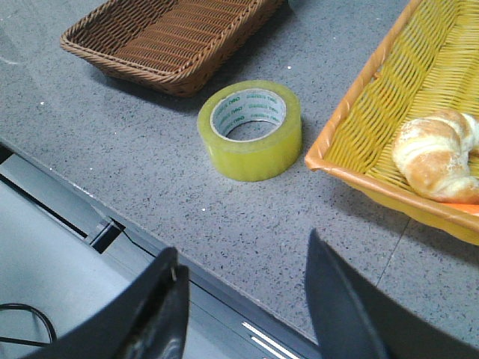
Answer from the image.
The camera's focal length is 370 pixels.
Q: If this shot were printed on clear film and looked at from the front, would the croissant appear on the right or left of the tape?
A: right
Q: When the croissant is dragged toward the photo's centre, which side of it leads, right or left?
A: left
